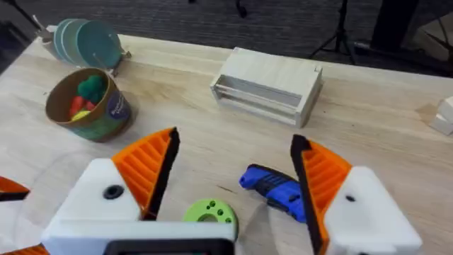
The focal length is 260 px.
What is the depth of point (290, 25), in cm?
190.3
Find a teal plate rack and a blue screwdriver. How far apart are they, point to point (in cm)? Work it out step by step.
Teal plate rack: at (84, 42), depth ≈ 59.6 cm
Blue screwdriver: at (272, 190), depth ≈ 38.8 cm
Difference in the image plane ≈ 49.1 cm
Depth difference = 59.6 - 38.8 = 20.8 cm
Total distance = sqrt(difference in the image plane^2 + depth difference^2) = sqrt(49.1^2 + 20.8^2) = 53.3 cm
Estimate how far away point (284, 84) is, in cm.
46.1
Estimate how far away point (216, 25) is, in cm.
209.6
